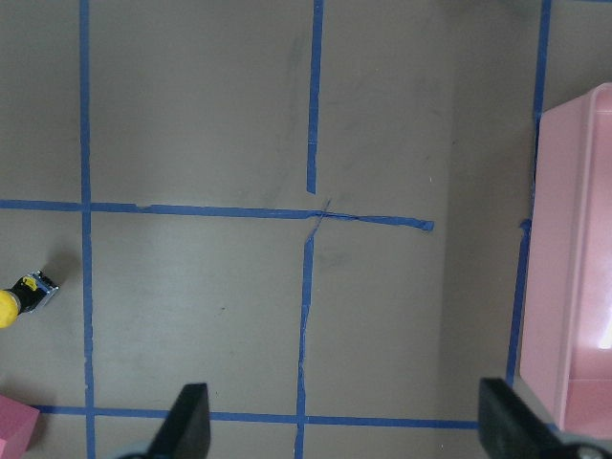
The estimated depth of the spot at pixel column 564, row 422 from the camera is 40.4 cm.
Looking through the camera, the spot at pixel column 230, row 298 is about 49.3 cm away.
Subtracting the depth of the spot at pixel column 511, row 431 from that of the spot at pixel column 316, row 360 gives 38.0 cm.
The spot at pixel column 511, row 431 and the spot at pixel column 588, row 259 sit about 44.3 cm from each other.
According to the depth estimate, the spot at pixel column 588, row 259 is 48.6 cm from the camera.
